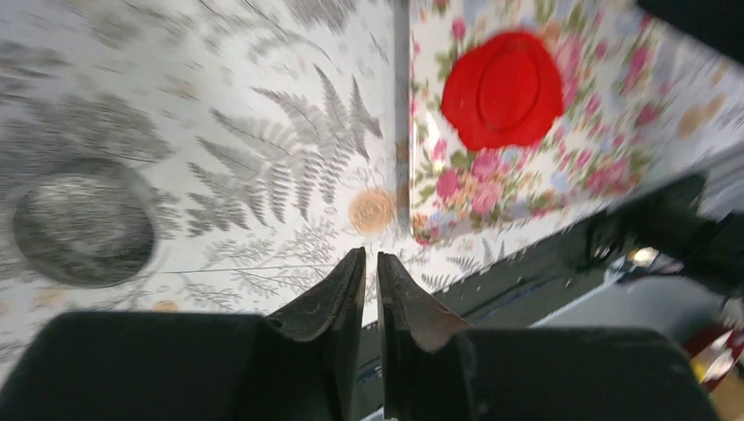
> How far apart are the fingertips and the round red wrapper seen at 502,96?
22.4 centimetres
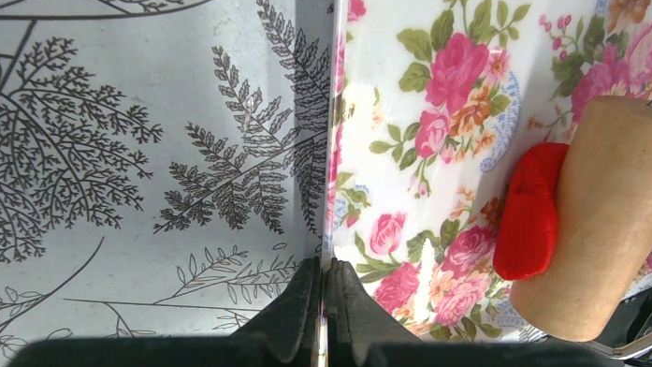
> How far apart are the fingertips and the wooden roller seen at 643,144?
11.2 centimetres
